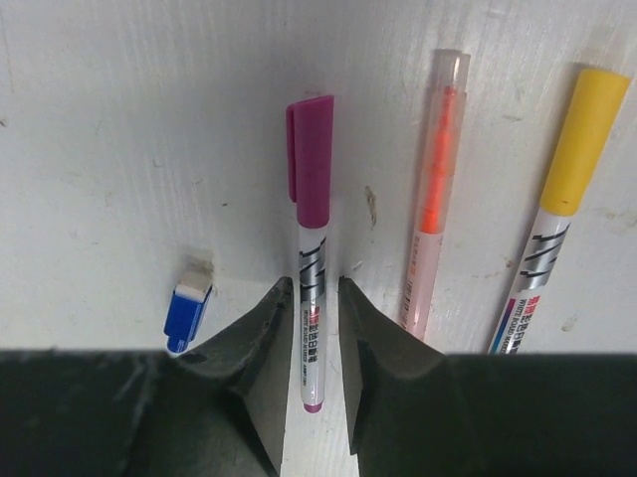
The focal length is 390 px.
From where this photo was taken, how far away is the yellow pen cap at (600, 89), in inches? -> About 4.1 inches.
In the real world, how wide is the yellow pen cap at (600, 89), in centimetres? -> About 1.2 centimetres.
